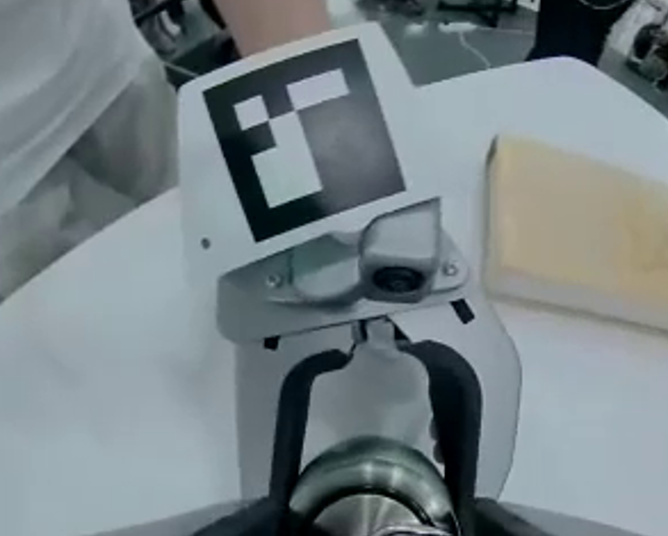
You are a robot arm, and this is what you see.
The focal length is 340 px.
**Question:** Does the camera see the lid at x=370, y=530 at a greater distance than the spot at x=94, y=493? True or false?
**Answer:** false

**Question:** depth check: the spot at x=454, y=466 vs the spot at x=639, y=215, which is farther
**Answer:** spot at x=639, y=215

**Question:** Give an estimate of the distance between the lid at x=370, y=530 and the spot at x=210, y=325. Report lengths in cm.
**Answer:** 20.9

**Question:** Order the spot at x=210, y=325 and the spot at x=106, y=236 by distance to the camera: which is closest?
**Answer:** spot at x=210, y=325

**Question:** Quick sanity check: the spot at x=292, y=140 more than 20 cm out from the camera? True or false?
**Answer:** false

